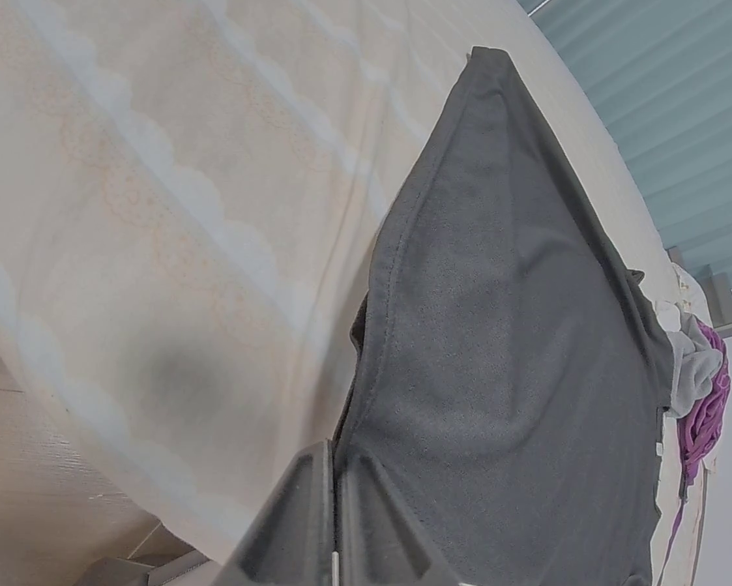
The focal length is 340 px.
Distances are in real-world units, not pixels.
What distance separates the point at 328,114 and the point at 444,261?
0.10 meters

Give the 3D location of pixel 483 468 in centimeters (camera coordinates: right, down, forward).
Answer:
(6.0, 8.8, 15.6)

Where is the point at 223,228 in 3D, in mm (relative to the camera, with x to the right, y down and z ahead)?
(-51, -23, 114)

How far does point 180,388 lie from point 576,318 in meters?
0.28

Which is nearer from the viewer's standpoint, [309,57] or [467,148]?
[309,57]

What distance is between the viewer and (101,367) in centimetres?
8.5

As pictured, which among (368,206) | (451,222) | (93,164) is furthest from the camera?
(451,222)

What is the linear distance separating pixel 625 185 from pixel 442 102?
881 millimetres

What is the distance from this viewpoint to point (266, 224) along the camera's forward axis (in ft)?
0.41

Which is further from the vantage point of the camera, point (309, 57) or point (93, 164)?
point (309, 57)

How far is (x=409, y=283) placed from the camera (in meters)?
0.15

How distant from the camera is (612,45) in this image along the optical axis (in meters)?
1.01

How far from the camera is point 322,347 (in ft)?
0.42

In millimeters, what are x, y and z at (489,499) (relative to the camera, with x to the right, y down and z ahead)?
(65, 106, 155)

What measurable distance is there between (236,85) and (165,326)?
0.365 ft

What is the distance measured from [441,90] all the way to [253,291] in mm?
228

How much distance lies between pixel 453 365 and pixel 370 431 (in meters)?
0.05

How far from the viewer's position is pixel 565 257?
0.28m

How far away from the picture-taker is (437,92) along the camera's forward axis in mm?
238

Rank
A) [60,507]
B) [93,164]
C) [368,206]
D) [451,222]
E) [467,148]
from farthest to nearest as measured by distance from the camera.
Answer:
[60,507] → [467,148] → [451,222] → [368,206] → [93,164]

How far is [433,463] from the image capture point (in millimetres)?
140

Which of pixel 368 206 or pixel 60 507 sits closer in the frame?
pixel 368 206

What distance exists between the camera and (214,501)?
9.8 centimetres
